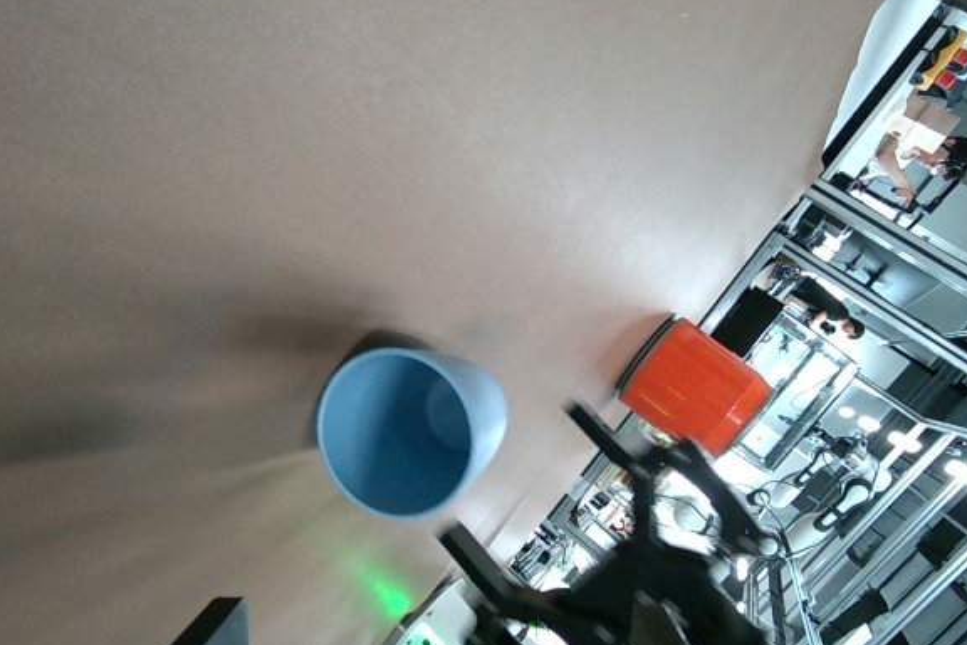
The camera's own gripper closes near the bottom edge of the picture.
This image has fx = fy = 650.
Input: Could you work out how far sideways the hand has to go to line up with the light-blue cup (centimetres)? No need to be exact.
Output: Left: 3 cm.
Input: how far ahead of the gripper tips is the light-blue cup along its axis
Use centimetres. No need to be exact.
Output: About 22 cm.
